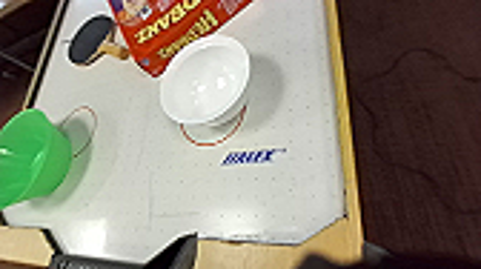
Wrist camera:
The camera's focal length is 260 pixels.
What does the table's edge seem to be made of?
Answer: Light wood
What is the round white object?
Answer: A bowl
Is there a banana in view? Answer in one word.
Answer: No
Which is nearer to the camera, would you say: the green bowl at pixel (30,161) or the red box at pixel (178,24)?
Answer: red box
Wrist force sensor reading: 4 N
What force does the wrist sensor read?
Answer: 4 N
